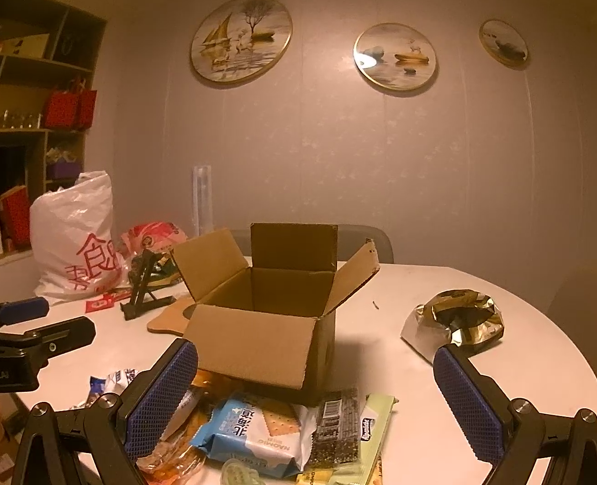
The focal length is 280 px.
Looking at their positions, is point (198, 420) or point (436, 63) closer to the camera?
point (198, 420)

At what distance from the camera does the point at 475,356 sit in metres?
0.34

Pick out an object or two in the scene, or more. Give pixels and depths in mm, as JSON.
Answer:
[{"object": "blue cracker pack", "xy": [259, 432], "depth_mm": 190}, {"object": "small green jelly cup", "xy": [240, 484], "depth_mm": 151}, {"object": "pale green bar", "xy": [366, 445], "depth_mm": 184}, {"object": "crumpled gold foil bag", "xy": [460, 322], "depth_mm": 366}, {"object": "open cardboard box", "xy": [263, 322], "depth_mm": 254}, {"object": "dark bar", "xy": [336, 427], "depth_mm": 212}]

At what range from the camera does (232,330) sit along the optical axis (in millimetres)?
252

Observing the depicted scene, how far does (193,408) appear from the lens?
24.8cm

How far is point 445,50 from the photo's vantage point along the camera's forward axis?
1.01 metres

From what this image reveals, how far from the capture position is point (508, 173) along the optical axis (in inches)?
41.43

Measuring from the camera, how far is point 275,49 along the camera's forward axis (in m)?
1.19

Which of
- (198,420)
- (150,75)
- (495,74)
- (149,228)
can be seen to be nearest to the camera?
(198,420)

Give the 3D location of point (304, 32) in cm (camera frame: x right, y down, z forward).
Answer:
(1.4, -107.3, 114.2)

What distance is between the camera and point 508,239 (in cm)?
110.4

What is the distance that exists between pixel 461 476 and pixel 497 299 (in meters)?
0.52

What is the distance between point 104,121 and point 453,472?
209.5cm

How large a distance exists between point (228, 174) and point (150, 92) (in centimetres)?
80.6

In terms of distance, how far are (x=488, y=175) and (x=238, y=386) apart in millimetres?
1341

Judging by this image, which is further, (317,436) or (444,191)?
(444,191)

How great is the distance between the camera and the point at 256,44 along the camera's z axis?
1.19m

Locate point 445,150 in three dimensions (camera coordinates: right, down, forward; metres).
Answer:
(0.665, -0.435, 1.119)
